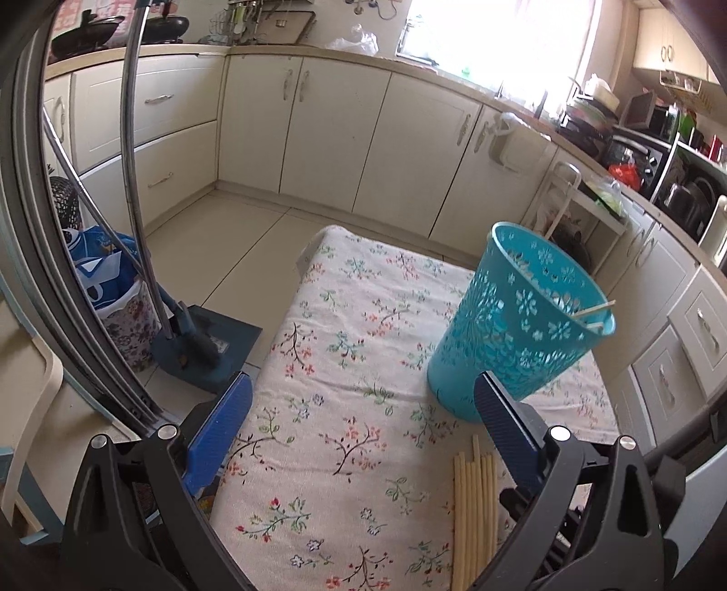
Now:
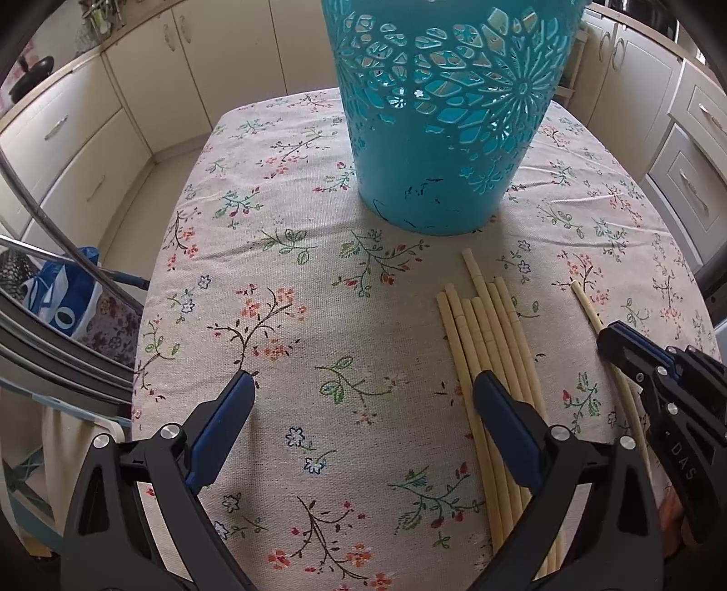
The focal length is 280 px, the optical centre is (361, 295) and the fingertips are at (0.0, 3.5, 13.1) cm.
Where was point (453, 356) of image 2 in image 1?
[455, 490]
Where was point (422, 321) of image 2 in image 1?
[444, 468]
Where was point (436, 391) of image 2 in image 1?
[443, 505]
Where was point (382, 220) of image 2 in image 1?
[437, 401]
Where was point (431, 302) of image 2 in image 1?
[451, 459]
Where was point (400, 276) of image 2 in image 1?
[439, 440]
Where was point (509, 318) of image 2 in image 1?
[487, 477]
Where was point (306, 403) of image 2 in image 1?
[376, 497]
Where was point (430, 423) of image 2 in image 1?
[436, 520]
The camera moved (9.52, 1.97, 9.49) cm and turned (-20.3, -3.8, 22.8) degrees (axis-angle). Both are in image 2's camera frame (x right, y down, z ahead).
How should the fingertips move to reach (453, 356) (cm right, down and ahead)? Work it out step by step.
Match in image 1: (455, 490)
Lens distortion: too large to triangulate
Estimated depth: about 12.6 cm
Right of the camera: about 4.4 cm
Down from the camera: about 2.9 cm
From the fingertips = (right, down, depth) - fingertips = (4.4, 2.9, 12.6) - (0.0, 3.5, 13.1) = (4.4, -0.6, -0.5) cm
Would the fingertips close on that exact spot? maybe
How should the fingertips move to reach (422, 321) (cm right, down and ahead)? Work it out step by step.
Match in image 1: (444, 468)
Lens distortion: too large to triangulate
Estimated depth: about 13.6 cm
Right of the camera = (x - centre x) * depth / focal length = (422 - 361) * 13.6 / 280 = 3.0 cm
Down from the camera = (y - centre y) * depth / focal length = (321 - 295) * 13.6 / 280 = 1.3 cm
From the fingertips = (right, down, depth) - fingertips = (3.0, 1.3, 13.6) - (0.0, 3.5, 13.1) = (3.0, -2.2, 0.5) cm
Would the fingertips close on that exact spot? no
